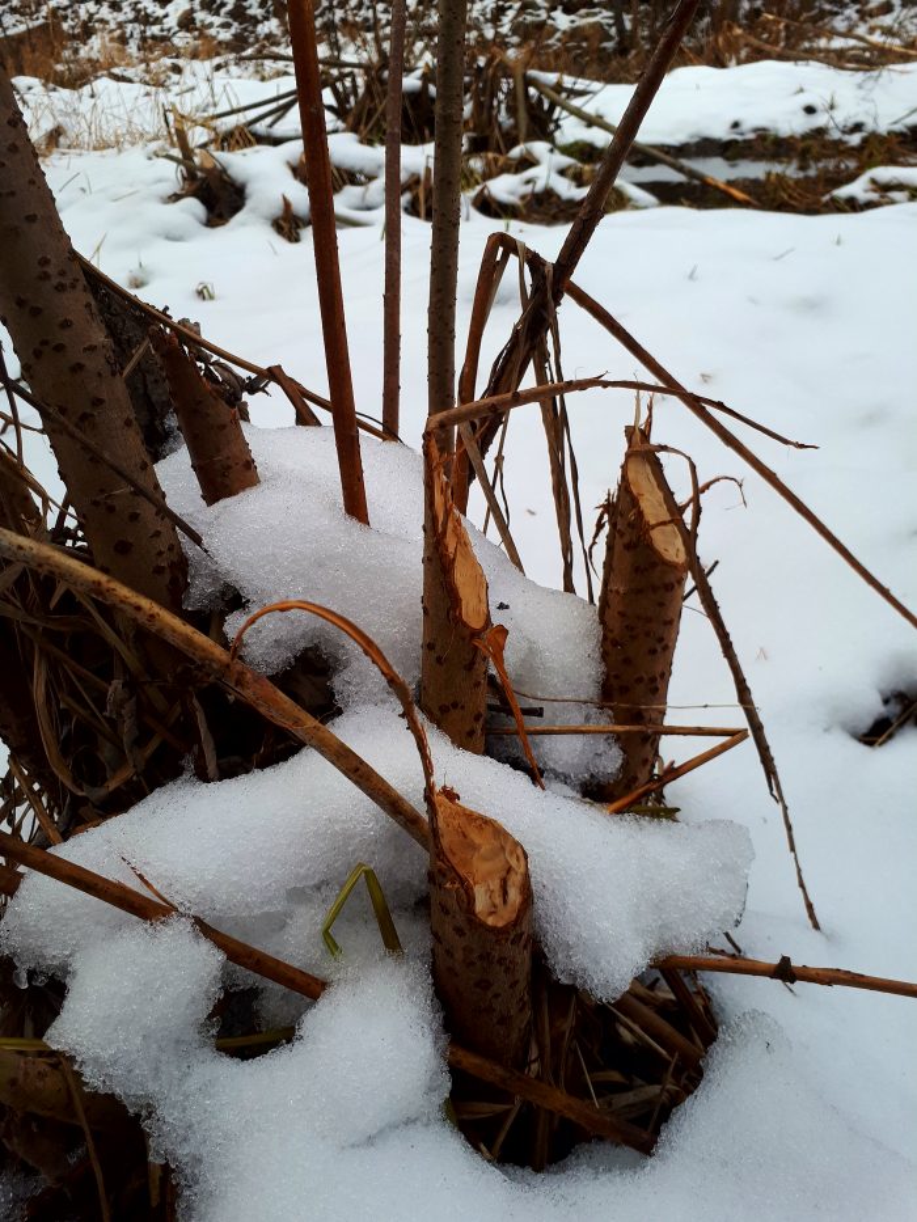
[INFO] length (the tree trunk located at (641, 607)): 22.5 centimetres
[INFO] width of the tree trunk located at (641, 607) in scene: 5.1 centimetres
